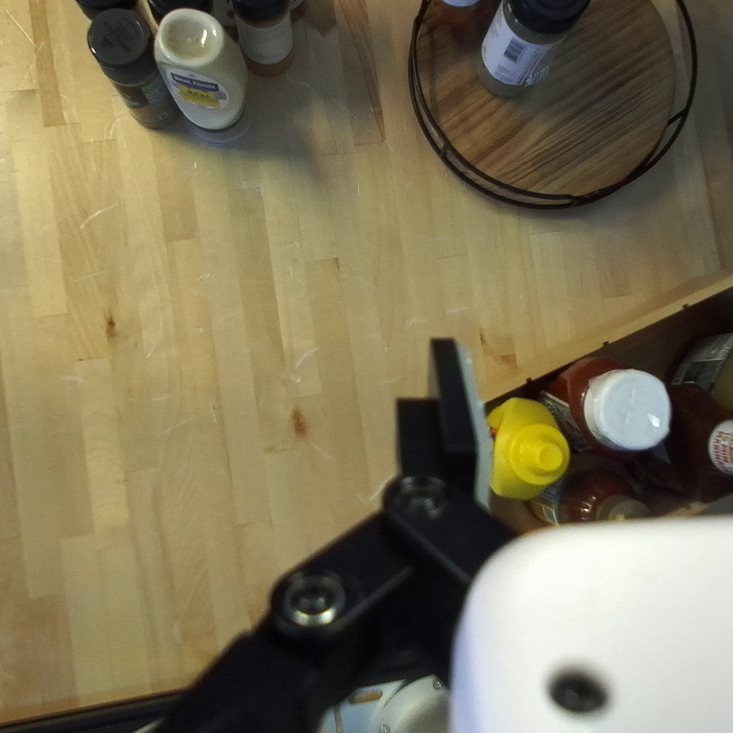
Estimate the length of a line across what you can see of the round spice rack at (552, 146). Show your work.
Real span ≈ 24.6 cm
Opposite edges: (412, 104), (691, 104)
Span in the image = 691 − 412 = 279 px
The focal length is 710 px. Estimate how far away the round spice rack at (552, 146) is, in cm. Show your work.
Distance = focal length × real span ÷ span in the image = 710 × 24.6 ÷ 279 = 62.6 cm
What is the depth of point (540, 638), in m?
0.08
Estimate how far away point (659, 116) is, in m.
0.61
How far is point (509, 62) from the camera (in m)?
0.54
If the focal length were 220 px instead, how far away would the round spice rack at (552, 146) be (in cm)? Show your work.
Distance = focal length × real span ÷ span in the image = 220 × 24.6 ÷ 279 = 19.4 cm
